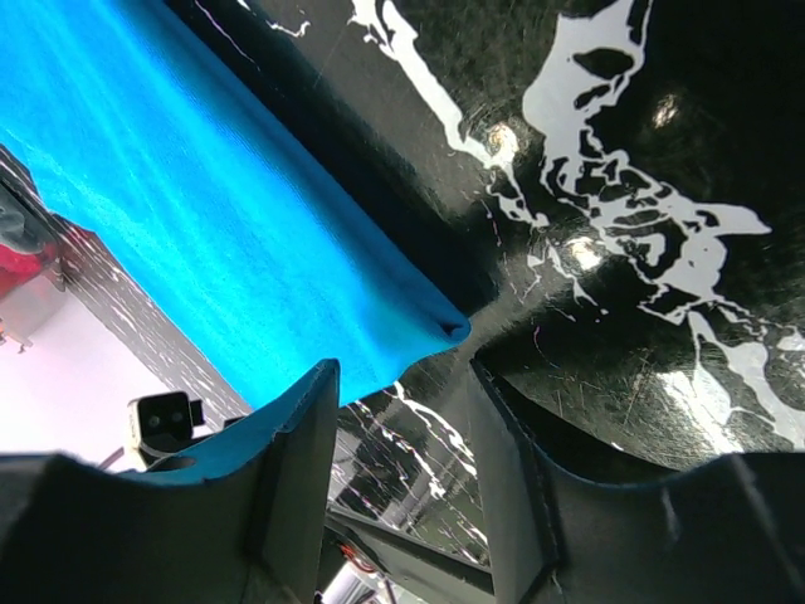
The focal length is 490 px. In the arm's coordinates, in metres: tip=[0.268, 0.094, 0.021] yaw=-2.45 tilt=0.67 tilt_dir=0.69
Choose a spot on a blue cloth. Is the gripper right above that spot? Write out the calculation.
Blue cloth: pixel (144, 144)
Where the gripper would land: (406, 366)
Error right in the image ≈ -0.092 m
Error up in the image ≈ 0.047 m
Image right, in the arm's axes = (cos(yaw), sin(yaw)) = (cos(-2.45), sin(-2.45)) = (-0.770, -0.638)
Image up, in the arm's axes = (-sin(yaw), cos(yaw)) = (0.638, -0.770)
Move = error right · image right + error up · image up = -0.092 · (-0.770, -0.638) + 0.047 · (0.638, -0.770) = (0.101, 0.023) m
New position = tip + move = (0.268, 0.094) + (0.101, 0.023) = (0.369, 0.117) m
Length of the move = √(0.101² + 0.023²) = 0.104 m
Lined up (within 0.02 m)? 0.104 ≥ 0.02, so no
